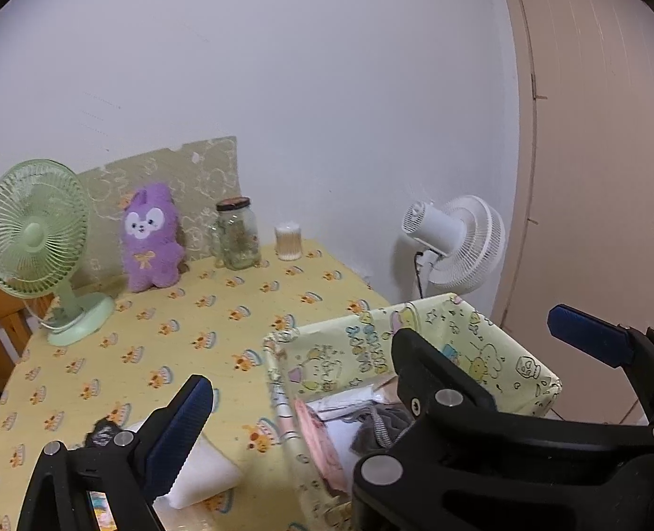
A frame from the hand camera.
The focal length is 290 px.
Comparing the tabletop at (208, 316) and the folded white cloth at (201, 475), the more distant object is the tabletop.
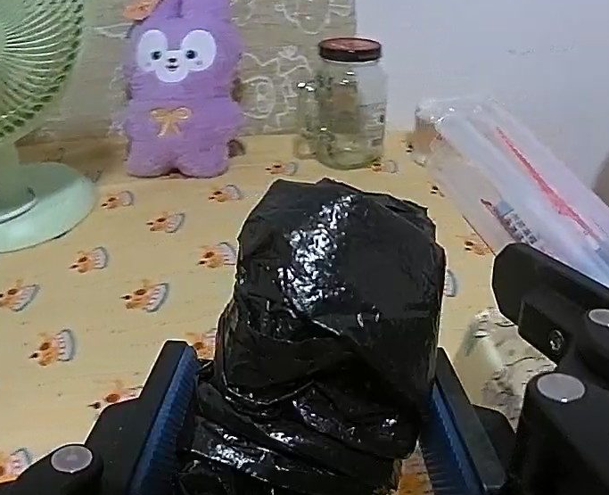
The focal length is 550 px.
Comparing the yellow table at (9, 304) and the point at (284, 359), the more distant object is the yellow table at (9, 304).
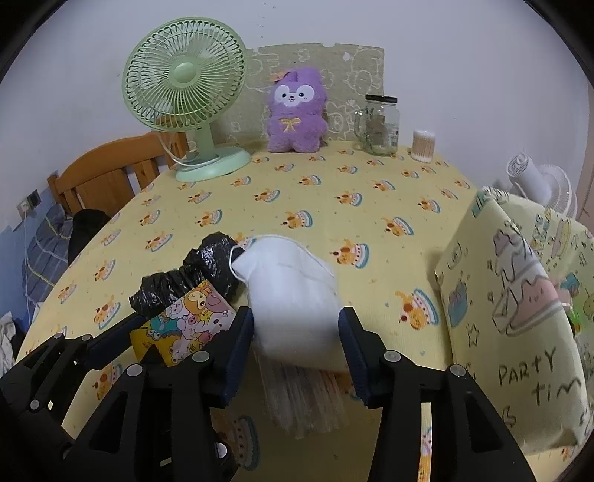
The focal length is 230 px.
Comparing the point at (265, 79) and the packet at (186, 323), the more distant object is the point at (265, 79).
